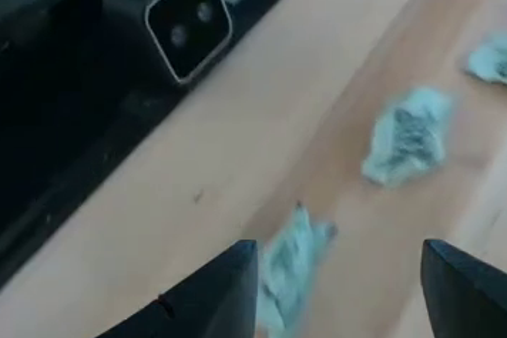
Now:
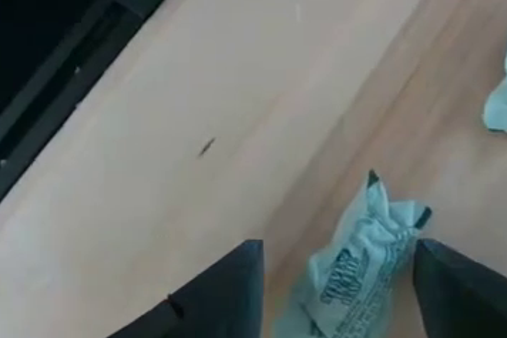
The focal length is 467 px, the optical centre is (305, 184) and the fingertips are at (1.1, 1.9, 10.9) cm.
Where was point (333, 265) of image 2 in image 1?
[278, 255]
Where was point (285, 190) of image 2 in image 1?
[248, 221]
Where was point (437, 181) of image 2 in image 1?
[339, 209]
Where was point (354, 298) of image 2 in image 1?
[292, 272]
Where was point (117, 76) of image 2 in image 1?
[137, 160]
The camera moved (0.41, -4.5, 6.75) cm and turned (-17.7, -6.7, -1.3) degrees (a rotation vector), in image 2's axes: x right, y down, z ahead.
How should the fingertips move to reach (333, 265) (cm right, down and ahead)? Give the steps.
Same point in image 1: (278, 255)
Lens distortion: small
With the camera's turn undone = (278, 255) rotated by (17.7, 6.7, 1.3) degrees = (333, 109)
Disparity in y = 109 - 265 = -156 px
Pixels from centre = 109 - 184 = -75 px
Depth = (focal length * move down - pixels from centre * move ahead) / disparity = (467 * (-4.5) - (-75) * 6.75) / (-156) = (-2101.5 - (-506.25)) / (-156) = -1595.25 / (-156) = 10.2 cm
Right of the camera = (x - centre x) * depth / focal length = (333 - 305) * 10.2 / 467 = 0.6 cm
Down from the camera = (y - centre y) * depth / focal length = (265 - 184) * 10.2 / 467 = 1.8 cm
From the fingertips = (right, down, depth) - fingertips = (0.6, 1.8, 10.2) - (1.1, 1.9, 10.9) = (-0.5, -0.1, -0.7) cm
Between the fingers? yes
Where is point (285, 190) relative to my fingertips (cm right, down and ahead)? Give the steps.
Same point in image 1: (248, 221)
Lens distortion: small
With the camera's turn undone = (248, 221) rotated by (17.7, 6.7, 1.3) degrees = (303, 74)
Disparity in y = 74 - 190 = -116 px
Pixels from centre = 74 - 184 = -110 px
Depth = (focal length * move down - pixels from centre * move ahead) / disparity = (467 * (-4.5) - (-110) * 6.75) / (-116) = (-2101.5 - (-742.5)) / (-116) = -1359 / (-116) = 11.7 cm
Right of the camera = (x - centre x) * depth / focal length = (285 - 305) * 11.7 / 467 = -0.5 cm
Down from the camera = (y - centre y) * depth / focal length = (190 - 184) * 11.7 / 467 = 0.2 cm
From the fingertips = (right, down, depth) - fingertips = (-0.5, 0.2, 11.7) - (1.1, 1.9, 10.9) = (-1.6, -1.7, 0.8) cm
Between the fingers? maybe
